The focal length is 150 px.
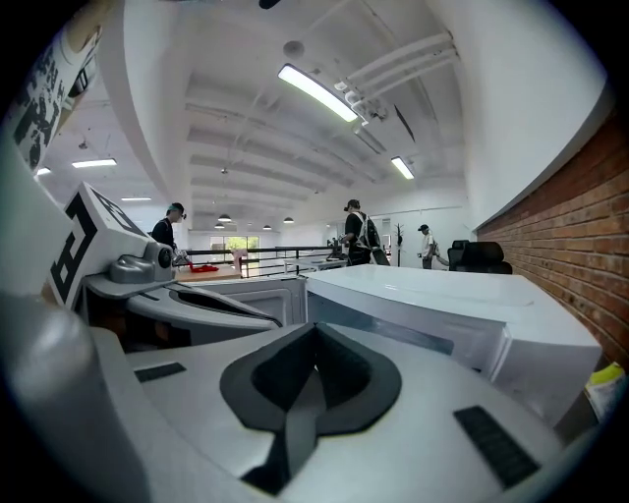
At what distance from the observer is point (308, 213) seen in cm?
567.5

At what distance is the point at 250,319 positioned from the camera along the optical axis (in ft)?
0.286

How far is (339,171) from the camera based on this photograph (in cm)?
443.9

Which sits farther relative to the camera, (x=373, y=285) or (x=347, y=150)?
(x=347, y=150)

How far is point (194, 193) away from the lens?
4.288m

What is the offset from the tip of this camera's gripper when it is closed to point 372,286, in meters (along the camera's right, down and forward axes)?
(0.094, 0.002, 0.113)

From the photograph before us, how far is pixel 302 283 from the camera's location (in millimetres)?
334

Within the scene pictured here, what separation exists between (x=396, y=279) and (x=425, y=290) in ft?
0.227

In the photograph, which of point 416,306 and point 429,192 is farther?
point 429,192

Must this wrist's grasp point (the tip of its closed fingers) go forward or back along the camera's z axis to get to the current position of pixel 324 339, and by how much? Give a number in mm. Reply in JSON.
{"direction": "back", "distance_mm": 19}

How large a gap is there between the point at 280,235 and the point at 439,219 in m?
5.275

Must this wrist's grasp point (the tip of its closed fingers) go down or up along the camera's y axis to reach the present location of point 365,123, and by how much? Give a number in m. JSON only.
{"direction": "up", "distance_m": 1.864}

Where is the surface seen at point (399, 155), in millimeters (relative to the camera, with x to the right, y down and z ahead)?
(1723, -1996, 2563)

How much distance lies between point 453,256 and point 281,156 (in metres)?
4.432

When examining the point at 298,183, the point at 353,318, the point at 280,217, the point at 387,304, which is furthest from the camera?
the point at 280,217

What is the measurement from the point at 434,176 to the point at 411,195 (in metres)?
0.881

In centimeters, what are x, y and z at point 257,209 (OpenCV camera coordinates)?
(-236.2, -165.0, 559.4)

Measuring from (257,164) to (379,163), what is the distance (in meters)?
3.490

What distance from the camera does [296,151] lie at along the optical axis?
338.3cm

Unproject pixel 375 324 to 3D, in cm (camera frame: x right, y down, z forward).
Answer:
(19.8, 24.8, 45.1)

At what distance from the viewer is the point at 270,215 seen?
5.681 metres

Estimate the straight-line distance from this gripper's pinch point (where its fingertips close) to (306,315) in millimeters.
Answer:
254

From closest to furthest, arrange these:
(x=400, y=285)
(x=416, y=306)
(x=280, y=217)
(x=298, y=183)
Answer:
(x=416, y=306), (x=400, y=285), (x=298, y=183), (x=280, y=217)

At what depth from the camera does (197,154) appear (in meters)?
2.719

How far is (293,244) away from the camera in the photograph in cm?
551.3

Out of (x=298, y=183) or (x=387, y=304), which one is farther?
(x=298, y=183)

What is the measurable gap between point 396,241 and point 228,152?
207.19 inches
